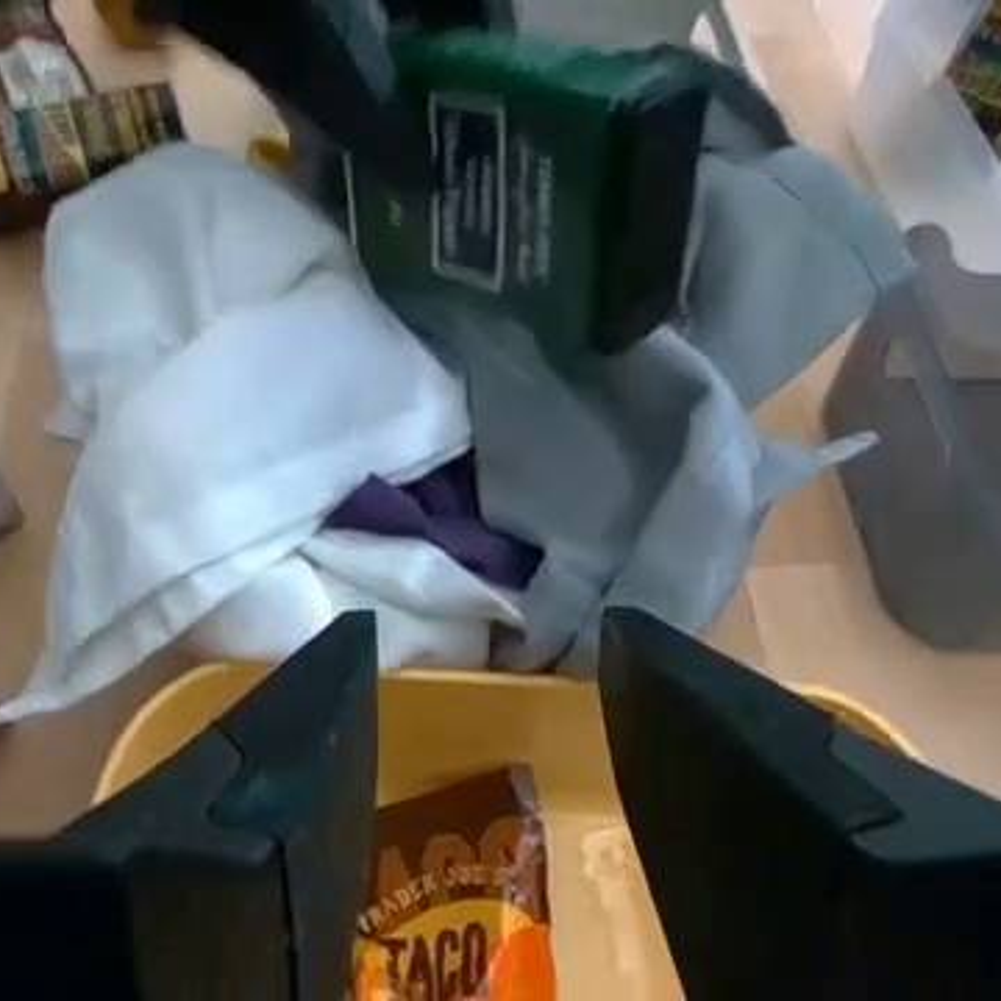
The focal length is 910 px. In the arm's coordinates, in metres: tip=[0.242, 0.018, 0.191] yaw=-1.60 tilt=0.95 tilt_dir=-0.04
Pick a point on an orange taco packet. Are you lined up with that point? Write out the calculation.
Orange taco packet: at (443, 932)
Where the gripper would land if it went straight down: (428, 912)
Gap right in the image ≈ 0.004 m
Gap up in the image ≈ -0.005 m
Image right, in the arm's axes = (cos(yaw), sin(yaw)) = (cos(-1.60), sin(-1.60)) = (-0.029, -1.000)
Image up, in the arm's axes = (-sin(yaw), cos(yaw)) = (1.000, -0.029)
Move = gap right · image right + gap up · image up = 0.004 · (-0.029, -1.000) + (-0.005) · (1.000, -0.029) = (-0.005, -0.004) m
New position = tip + move = (0.242, 0.018) + (-0.005, -0.004) = (0.237, 0.014) m
Length of the move = √((-0.005)² + (-0.004)²) = 0.006 m
Lined up (within 0.02 m)? 0.006 < 0.02, so yes
